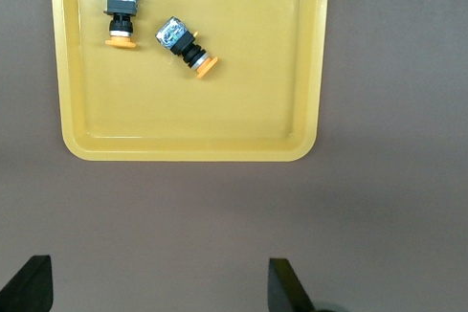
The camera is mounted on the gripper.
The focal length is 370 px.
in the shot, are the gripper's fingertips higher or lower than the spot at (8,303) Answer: higher
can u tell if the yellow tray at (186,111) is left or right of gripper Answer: right
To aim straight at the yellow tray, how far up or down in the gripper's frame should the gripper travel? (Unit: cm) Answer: up: 4.7 centimetres
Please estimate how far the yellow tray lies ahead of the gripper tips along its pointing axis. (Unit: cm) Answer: ~35.1 centimetres
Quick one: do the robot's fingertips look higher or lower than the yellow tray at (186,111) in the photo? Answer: lower
